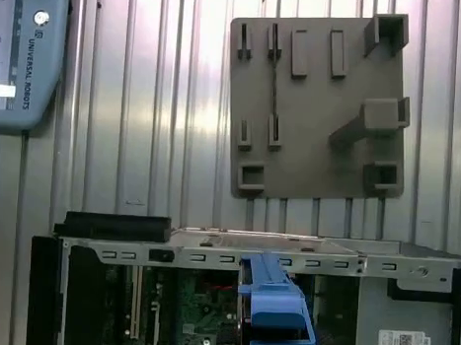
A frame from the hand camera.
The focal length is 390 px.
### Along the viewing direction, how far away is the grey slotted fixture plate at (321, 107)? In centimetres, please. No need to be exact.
47

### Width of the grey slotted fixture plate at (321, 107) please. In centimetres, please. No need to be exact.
20

